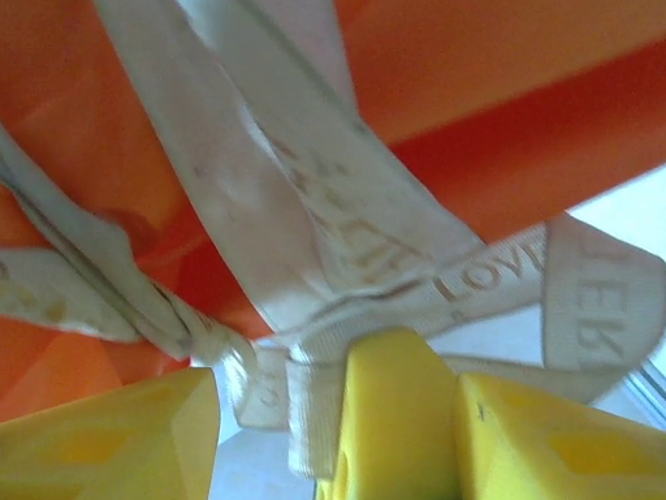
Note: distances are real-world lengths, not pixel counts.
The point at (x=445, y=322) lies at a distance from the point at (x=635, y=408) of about 68.4 cm.
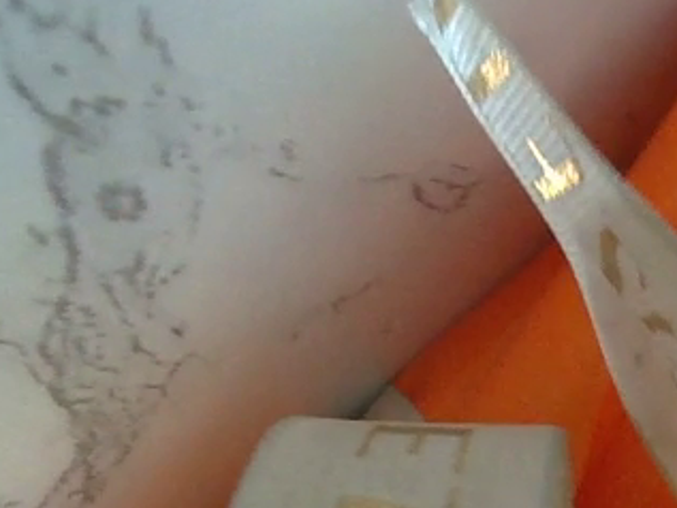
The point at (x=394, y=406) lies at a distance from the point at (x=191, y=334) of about 4.7 cm.
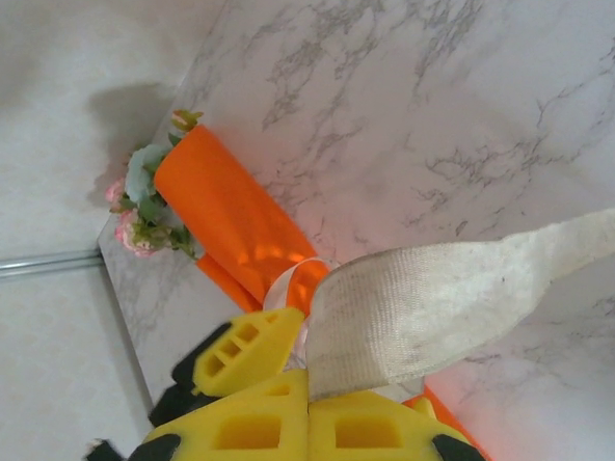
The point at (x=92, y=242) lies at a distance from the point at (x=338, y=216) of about 67.6 cm.
